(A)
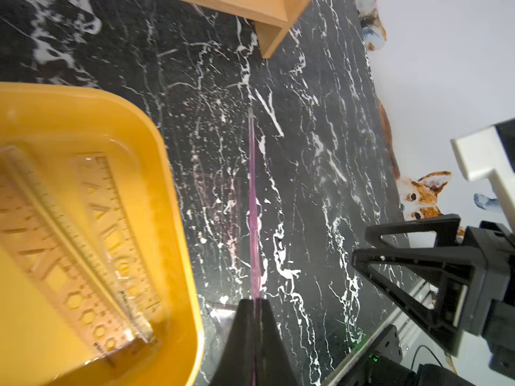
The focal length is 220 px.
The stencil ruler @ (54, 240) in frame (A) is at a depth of 18.5 cm.
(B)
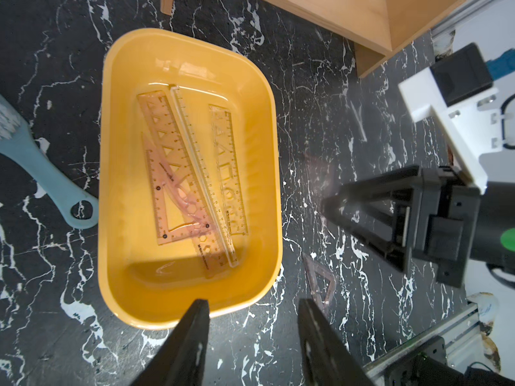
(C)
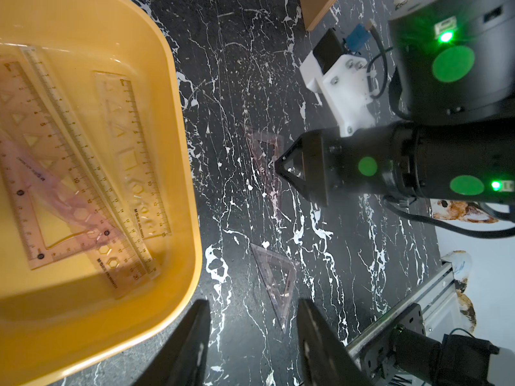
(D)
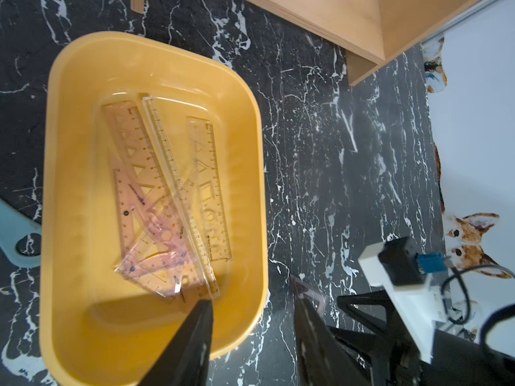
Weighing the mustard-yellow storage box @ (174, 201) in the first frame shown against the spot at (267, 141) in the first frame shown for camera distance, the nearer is the mustard-yellow storage box @ (174, 201) in the first frame shown.
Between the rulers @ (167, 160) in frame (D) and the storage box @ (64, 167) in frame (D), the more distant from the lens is the rulers.
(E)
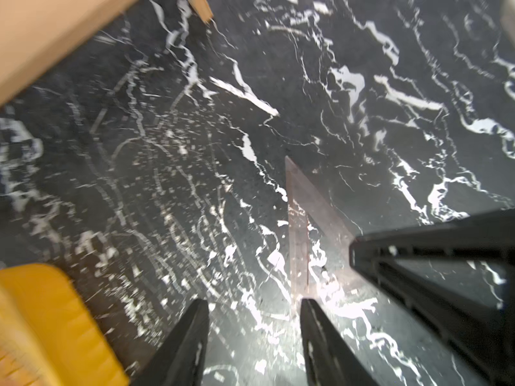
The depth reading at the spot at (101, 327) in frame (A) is 19.7 cm.
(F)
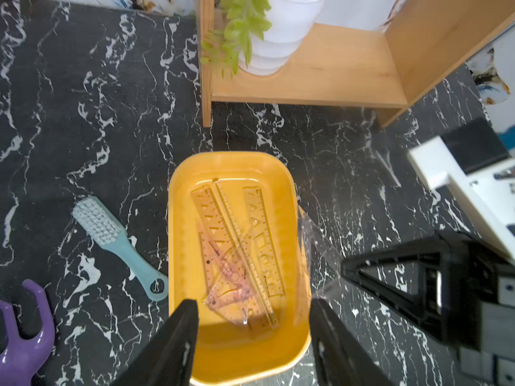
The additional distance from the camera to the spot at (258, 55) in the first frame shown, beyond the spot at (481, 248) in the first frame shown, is 17.6 cm.
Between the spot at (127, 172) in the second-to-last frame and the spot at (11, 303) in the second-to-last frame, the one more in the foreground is the spot at (11, 303) in the second-to-last frame.
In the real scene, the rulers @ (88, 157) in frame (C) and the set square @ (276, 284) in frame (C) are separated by 24.9 cm, point to point.
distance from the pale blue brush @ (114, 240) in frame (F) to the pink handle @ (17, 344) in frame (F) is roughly 13.2 cm
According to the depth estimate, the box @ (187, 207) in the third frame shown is 17.8 cm from the camera.
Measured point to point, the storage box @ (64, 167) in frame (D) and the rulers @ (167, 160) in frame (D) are 8.9 cm apart.
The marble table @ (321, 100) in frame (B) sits 37.4 cm from the camera.
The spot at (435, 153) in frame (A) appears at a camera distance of 50.1 cm.
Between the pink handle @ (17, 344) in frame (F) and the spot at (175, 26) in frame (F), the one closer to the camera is the pink handle @ (17, 344) in frame (F).
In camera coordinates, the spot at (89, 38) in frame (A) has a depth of 21.8 cm.
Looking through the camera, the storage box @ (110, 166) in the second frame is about 17.2 cm away.
